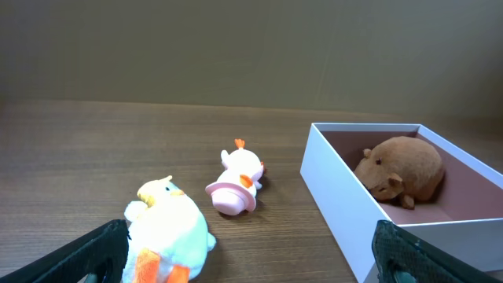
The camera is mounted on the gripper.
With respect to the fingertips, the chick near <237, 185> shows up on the left side of the frame.
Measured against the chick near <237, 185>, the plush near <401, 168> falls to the right in the image.
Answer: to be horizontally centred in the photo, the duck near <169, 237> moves right.
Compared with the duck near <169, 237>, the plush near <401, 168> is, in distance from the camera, farther.
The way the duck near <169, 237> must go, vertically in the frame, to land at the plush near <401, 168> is up.
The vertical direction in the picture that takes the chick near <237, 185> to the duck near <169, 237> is down.
